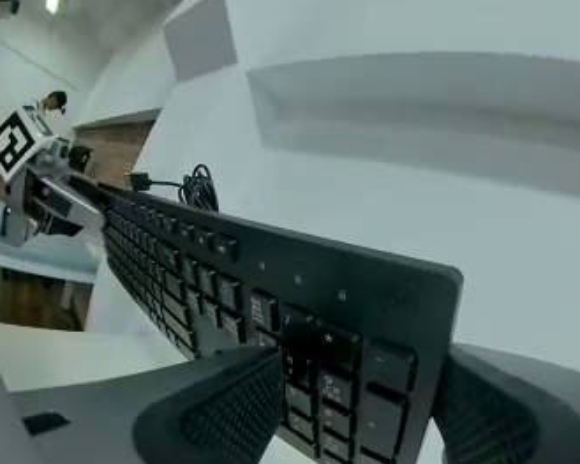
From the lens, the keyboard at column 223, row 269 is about 11.7 centimeters away.
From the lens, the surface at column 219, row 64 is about 69.4 centimeters away.
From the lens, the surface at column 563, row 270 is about 27.3 centimeters away.
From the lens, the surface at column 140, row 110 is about 130.2 centimeters away.
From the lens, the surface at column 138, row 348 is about 57.6 centimeters away.
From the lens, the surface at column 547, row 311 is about 27.9 centimeters away.
